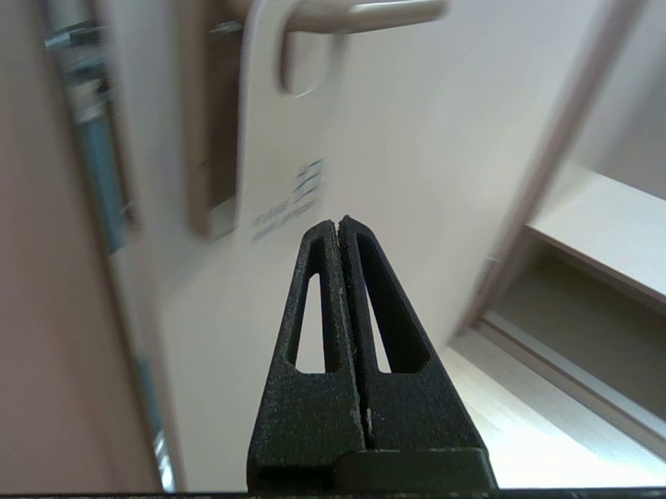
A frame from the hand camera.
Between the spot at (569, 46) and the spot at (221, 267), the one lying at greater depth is the spot at (569, 46).
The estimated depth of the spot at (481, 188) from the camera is 0.832 m.
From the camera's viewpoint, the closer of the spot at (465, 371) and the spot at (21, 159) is the spot at (21, 159).
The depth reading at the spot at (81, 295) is 0.382 m.
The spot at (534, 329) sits 1.376 m from the camera.
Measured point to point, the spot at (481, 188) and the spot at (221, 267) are 0.579 m apart.
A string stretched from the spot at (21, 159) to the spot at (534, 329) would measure 1.384 m.
